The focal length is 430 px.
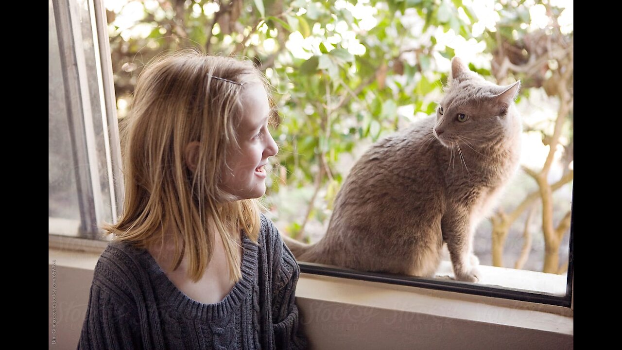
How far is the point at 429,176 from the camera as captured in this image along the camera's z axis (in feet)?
3.08

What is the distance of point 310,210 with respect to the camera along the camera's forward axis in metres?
1.43

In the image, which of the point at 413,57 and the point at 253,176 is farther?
the point at 413,57

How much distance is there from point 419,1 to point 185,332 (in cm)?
87

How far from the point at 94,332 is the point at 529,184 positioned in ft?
3.26

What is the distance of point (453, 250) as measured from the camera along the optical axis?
947 millimetres

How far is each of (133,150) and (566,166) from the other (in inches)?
37.5

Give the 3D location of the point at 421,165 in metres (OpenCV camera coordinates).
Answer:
(0.24, -0.02, 0.95)

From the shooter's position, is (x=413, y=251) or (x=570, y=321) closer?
(x=570, y=321)

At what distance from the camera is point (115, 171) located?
1.04 meters

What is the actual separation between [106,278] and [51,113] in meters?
0.52

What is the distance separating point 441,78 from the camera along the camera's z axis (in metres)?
1.11

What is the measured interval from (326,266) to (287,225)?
1.36 feet

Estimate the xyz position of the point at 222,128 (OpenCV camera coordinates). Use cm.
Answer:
(-14, -8, 71)

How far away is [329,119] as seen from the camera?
1342 millimetres

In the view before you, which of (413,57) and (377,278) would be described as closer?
(377,278)

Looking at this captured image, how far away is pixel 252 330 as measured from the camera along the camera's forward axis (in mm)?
831

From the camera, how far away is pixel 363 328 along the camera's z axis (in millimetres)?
888

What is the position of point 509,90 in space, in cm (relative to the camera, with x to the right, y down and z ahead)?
(36, -16, 80)

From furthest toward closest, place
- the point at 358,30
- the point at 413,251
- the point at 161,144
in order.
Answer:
the point at 358,30 > the point at 413,251 > the point at 161,144

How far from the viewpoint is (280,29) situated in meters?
1.14

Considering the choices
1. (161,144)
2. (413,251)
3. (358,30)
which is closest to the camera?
(161,144)

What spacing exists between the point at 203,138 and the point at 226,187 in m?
0.10
